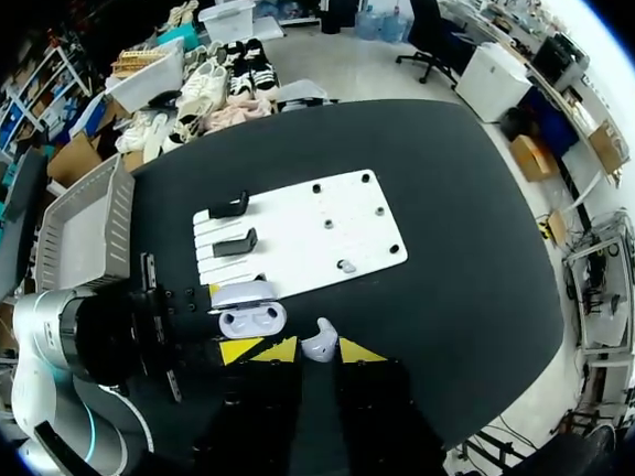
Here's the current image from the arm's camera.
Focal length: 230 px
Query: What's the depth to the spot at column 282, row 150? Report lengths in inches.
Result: 15.2 in
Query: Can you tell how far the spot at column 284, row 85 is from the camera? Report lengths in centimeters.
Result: 155.2 cm
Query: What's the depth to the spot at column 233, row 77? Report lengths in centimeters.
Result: 72.8 cm
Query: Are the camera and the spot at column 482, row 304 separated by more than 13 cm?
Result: yes
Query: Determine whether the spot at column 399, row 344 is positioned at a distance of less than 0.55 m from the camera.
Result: yes
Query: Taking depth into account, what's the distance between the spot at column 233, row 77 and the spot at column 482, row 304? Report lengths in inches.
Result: 41.7 in
